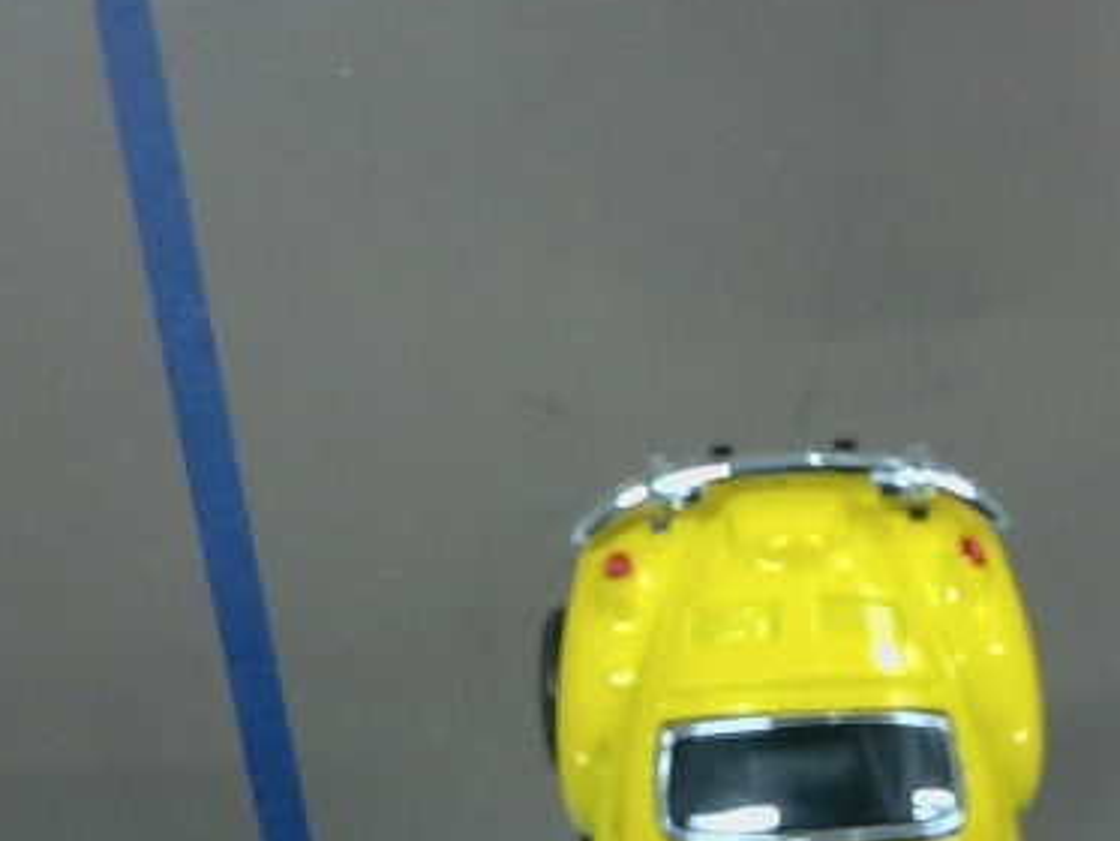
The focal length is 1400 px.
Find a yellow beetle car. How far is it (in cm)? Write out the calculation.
Pixel: (794, 668)
Opposite edges: (578, 827), (1016, 827)
Size in pixels = 1016 - 578 = 438 px
Physical size ~ 3.9 cm
Depth = focal length * physical size / size in pixels = 1400 * 3.9 / 438 = 12.5 cm
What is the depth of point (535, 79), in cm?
25.3
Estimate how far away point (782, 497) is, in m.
0.13
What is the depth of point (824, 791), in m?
0.12
